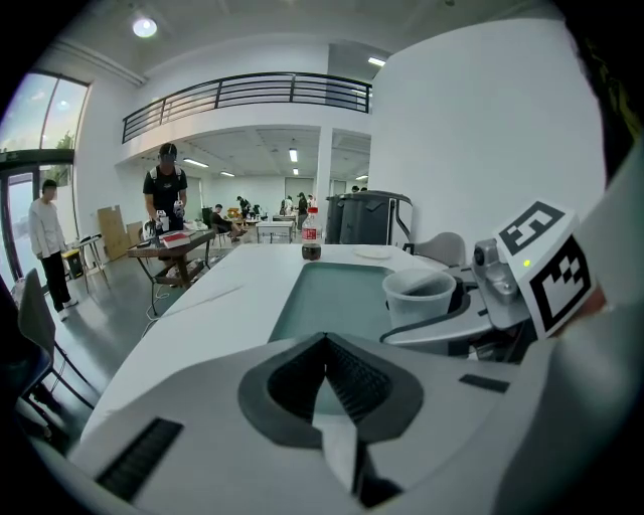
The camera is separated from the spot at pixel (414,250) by 1.30 m.
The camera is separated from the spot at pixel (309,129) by 2.30 m.
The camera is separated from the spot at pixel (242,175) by 4.55 m.
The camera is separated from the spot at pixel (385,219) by 1.31 m.
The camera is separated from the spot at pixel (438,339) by 0.09 m.
